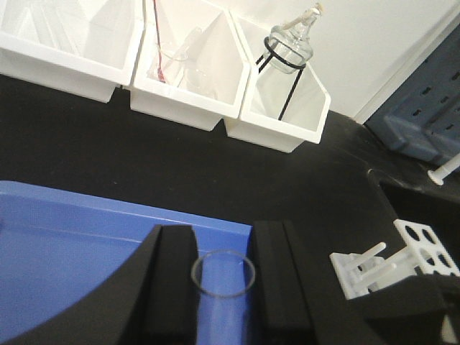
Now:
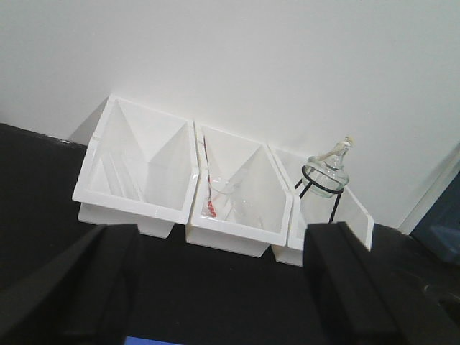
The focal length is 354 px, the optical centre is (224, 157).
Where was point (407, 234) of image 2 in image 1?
[361, 123]
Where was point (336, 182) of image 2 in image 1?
[298, 57]
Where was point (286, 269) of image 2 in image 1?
[237, 144]
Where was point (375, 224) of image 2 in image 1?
[331, 110]
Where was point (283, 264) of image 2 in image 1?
[234, 139]
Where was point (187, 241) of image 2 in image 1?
[132, 108]
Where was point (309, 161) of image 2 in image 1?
[273, 31]
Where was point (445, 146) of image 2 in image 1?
[416, 31]
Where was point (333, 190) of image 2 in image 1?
[294, 64]
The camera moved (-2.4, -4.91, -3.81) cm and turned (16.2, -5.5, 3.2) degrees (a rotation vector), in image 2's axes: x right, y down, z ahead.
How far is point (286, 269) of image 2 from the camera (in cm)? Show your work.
In image 1: (237, 144)
Lens distortion: small
Without the rotation = (237, 144) rotated by (-16.2, 5.5, -3.2) degrees = (274, 245)
Parallax in y = 245 - 269 = -24 px
Pixels from centre = 245 - 157 = 88 px
Depth = (focal length × move down - pixels from centre × move ahead) / parallax = (354 × (-4.91) - 88 × (-3.81)) / (-24) = (-1738.14 - (-335.28)) / (-24) = -1402.86 / (-24) = 58.5 cm
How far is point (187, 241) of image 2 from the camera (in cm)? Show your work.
In image 1: (132, 108)
Lens distortion: small
Without the rotation = (132, 108) rotated by (-16.2, 5.5, -3.2) degrees = (168, 213)
Parallax in y = 213 - 241 = -28 px
Pixels from centre = 213 - 157 = 56 px
Depth = (focal length × move down - pixels from centre × move ahead) / parallax = (354 × (-4.91) - 56 × (-3.81)) / (-28) = (-1738.14 - (-213.36)) / (-28) = -1524.78 / (-28) = 54.5 cm
